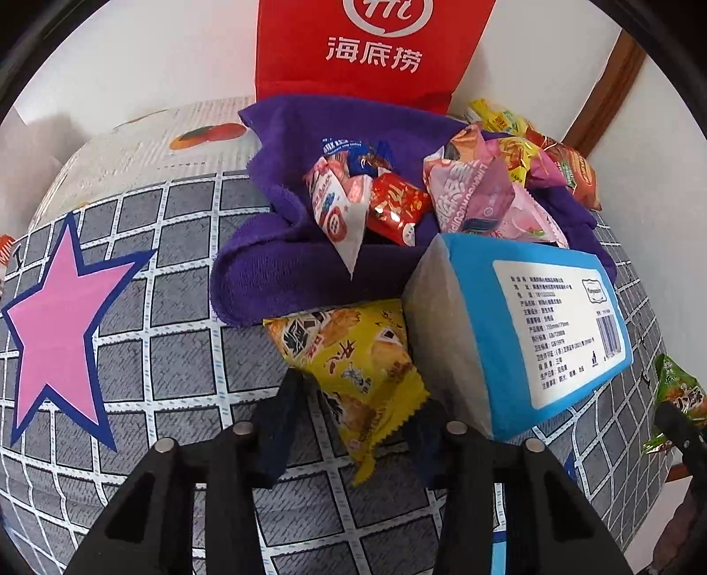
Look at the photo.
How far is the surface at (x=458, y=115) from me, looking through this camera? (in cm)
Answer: Maybe 35.3 cm.
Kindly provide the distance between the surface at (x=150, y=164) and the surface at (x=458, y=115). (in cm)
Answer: I get 45.8 cm.
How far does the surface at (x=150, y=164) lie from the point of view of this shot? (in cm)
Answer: Depth: 17.5 cm.
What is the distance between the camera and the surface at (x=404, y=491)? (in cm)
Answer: About 10.6 cm.
